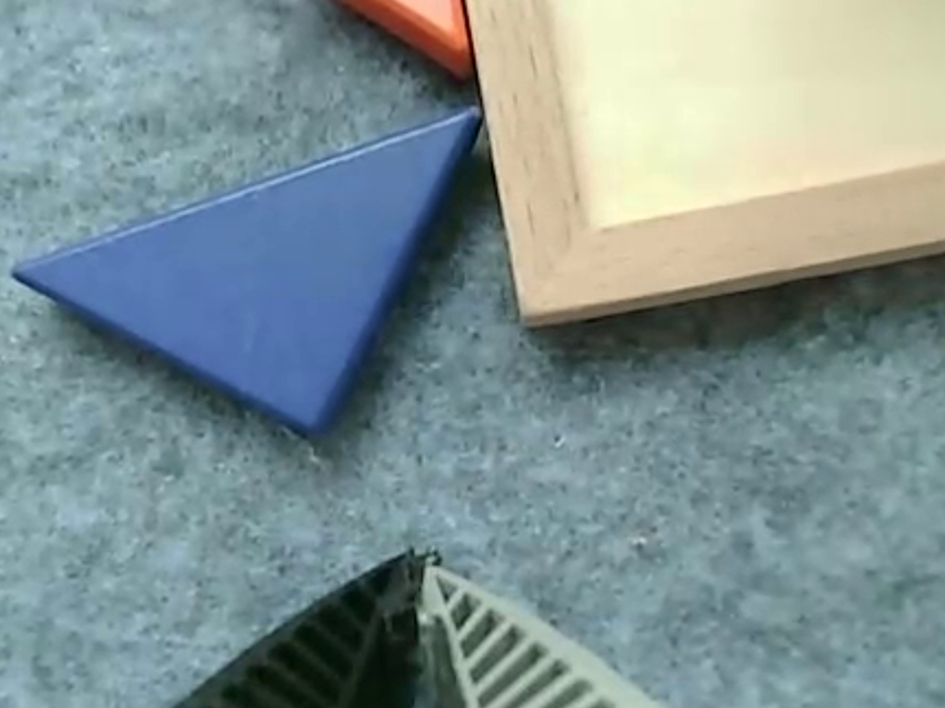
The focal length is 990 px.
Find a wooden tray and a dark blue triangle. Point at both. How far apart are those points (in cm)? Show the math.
Wooden tray: pixel (739, 99), depth ≈ 13.1 cm
Dark blue triangle: pixel (262, 286), depth ≈ 12.8 cm
Gap in the image plane ≈ 6.7 cm
Depth gap = 13.1 - 12.8 = 0.3 cm
Total distance = √(gap in the image plane² + depth gap²) = √(6.7² + 0.3²) = 6.7 cm
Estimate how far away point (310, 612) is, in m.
0.12
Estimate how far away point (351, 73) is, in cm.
13.9
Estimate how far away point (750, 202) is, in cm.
12.4
